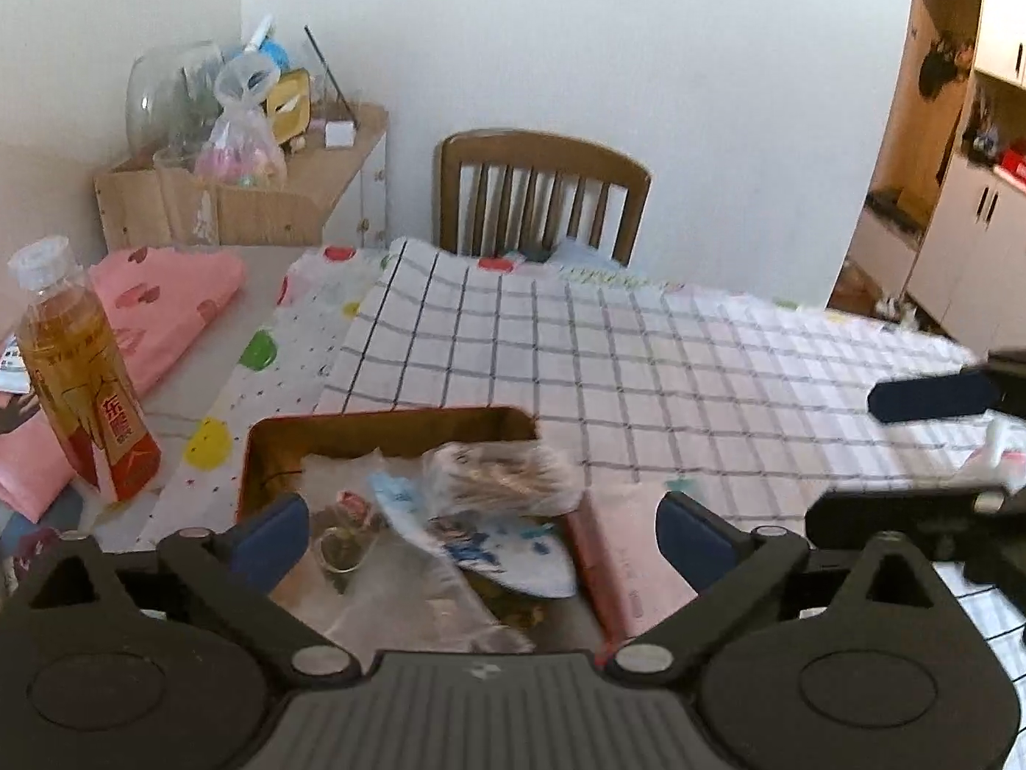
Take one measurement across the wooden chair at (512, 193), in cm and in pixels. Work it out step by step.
Real size: about 46.1 cm
Endpoints: (434, 187), (645, 205)
Size in the image = sqrt((645 - 434)^2 + (205 - 187)^2) = 212 px
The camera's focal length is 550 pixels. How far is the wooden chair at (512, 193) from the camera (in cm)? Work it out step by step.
Distance from the camera = focal length * real size / size in the image = 550 * 46.1 / 212 = 119.6 cm
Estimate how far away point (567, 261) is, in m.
1.117
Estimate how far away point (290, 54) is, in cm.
102.1
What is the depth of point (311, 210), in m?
0.651
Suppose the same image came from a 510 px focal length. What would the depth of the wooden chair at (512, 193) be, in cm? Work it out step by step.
Distance from the camera = focal length * real size / size in the image = 510 * 46.1 / 212 = 110.9 cm
